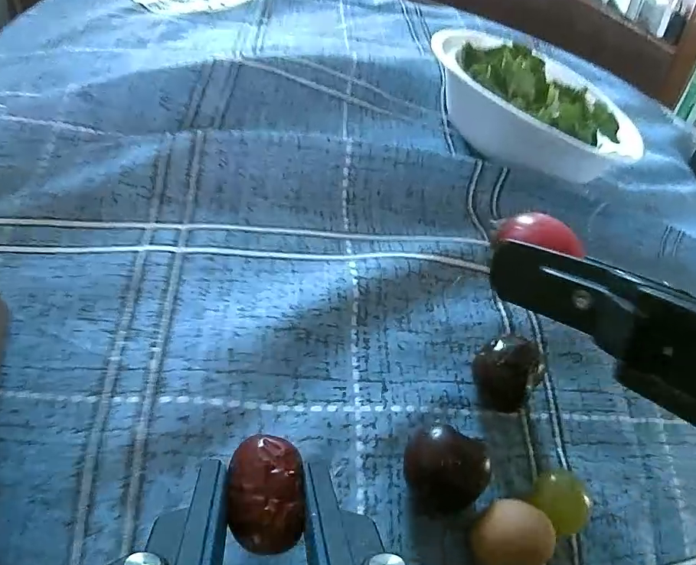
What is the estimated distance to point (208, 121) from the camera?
242 mm

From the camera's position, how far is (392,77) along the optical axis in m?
0.304

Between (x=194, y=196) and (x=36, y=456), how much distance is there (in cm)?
13.2

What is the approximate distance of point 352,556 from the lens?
0.078 m

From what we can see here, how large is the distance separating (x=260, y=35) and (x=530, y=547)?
391 mm

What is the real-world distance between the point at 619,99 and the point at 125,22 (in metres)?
0.510

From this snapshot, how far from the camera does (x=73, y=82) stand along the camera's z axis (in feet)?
0.869

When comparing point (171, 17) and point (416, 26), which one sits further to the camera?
point (416, 26)

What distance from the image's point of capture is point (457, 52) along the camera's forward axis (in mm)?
284

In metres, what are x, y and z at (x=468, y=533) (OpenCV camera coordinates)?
(0.043, 0.080, 0.137)

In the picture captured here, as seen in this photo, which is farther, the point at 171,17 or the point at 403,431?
the point at 171,17

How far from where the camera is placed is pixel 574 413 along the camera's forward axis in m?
0.179

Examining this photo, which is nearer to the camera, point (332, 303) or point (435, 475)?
point (435, 475)

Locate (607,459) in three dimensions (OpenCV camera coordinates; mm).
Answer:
(113, 68, 168)

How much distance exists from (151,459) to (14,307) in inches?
3.48

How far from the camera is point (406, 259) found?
8.20 inches

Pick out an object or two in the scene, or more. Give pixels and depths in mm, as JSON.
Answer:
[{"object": "red date", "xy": [266, 495], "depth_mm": 100}, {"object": "tan round fruit", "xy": [513, 537], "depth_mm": 122}, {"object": "green grape", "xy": [563, 500], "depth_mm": 135}]

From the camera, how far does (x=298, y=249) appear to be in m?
0.201
